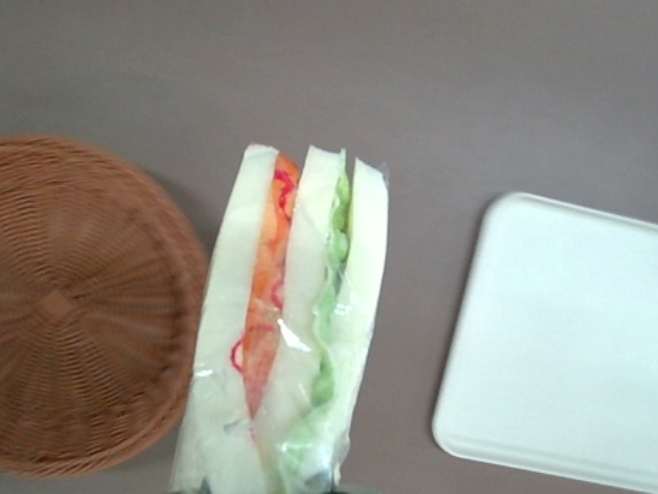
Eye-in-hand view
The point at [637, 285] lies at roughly 53 centimetres from the camera.
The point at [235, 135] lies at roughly 51 centimetres from the camera.
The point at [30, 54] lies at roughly 50 centimetres from the camera.
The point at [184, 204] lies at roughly 52 centimetres from the camera.
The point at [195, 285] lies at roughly 47 centimetres from the camera.
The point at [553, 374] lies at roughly 53 centimetres from the camera.
